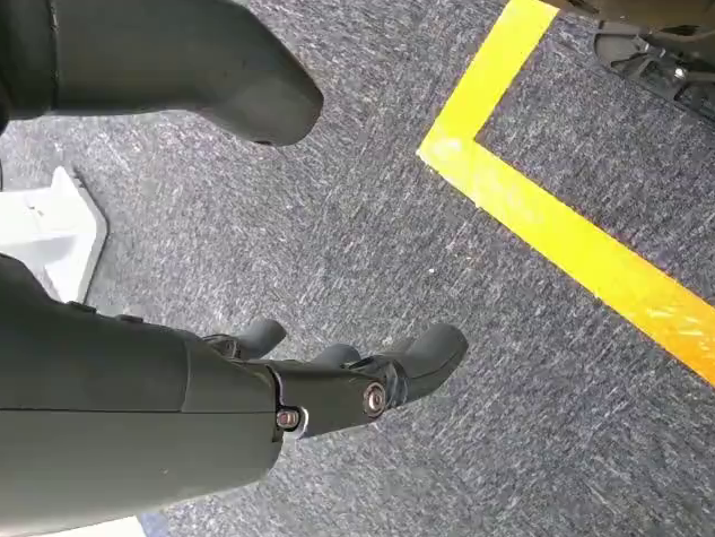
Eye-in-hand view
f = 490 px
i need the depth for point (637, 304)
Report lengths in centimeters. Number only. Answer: 65.3
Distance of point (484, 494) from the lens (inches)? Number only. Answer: 32.0
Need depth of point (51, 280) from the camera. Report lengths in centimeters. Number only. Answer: 156.6
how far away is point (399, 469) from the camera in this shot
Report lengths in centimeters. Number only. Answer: 90.9
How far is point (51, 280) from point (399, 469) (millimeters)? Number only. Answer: 1321
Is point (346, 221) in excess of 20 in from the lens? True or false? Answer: True.
